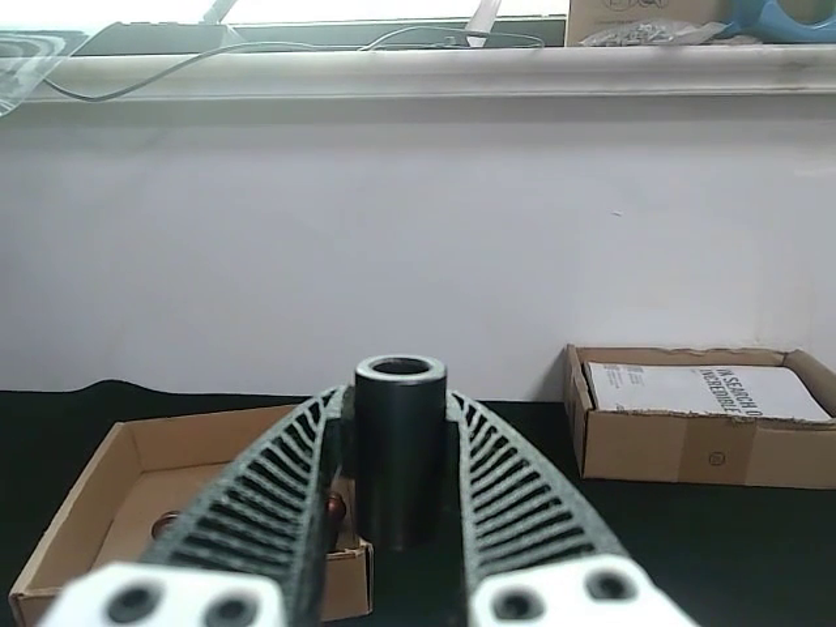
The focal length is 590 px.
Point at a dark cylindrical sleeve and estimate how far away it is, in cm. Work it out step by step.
Pixel: (399, 450)
Edge pixels: (401, 355), (401, 550)
Size in pixels = 550 - 355 = 195 px
Real size ~ 4.1 cm
Distance from the camera = focal length * real size / size in pixels = 590 * 4.1 / 195 = 12.4 cm
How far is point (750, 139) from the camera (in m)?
0.410
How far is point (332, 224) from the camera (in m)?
0.458
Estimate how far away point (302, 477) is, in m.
0.102
